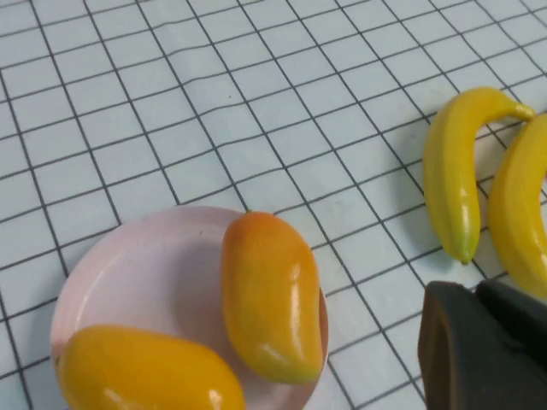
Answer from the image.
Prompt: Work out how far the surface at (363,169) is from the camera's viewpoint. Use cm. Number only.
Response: 43.8

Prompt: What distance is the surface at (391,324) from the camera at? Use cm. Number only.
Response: 37.3

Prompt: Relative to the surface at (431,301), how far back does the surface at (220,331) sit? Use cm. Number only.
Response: 25.4

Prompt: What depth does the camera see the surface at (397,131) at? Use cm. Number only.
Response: 46.0

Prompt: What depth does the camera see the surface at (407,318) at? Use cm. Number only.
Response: 37.6

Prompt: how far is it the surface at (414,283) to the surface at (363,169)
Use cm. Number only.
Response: 10.6

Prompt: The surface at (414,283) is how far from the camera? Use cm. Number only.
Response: 39.0

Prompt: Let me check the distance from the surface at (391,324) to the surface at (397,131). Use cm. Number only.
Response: 17.8

